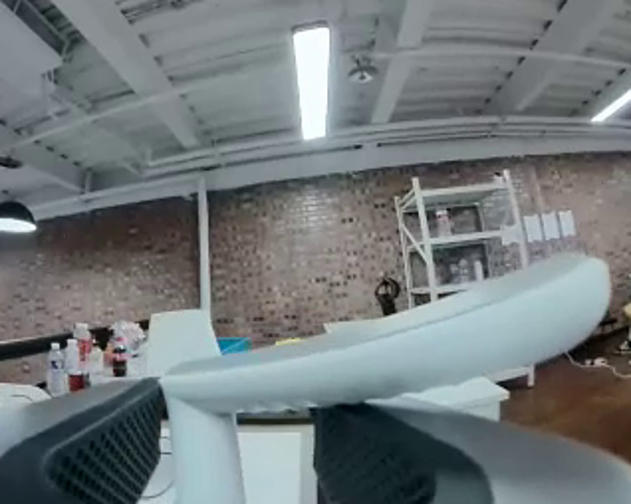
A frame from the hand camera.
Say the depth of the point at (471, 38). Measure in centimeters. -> 224.9 centimeters
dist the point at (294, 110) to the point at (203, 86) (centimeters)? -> 132.8 centimeters
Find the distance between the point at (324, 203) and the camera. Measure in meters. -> 3.362 meters
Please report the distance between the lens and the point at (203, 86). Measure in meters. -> 1.873 meters
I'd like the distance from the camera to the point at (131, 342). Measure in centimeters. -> 143.7 centimeters
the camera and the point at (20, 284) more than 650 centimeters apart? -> no
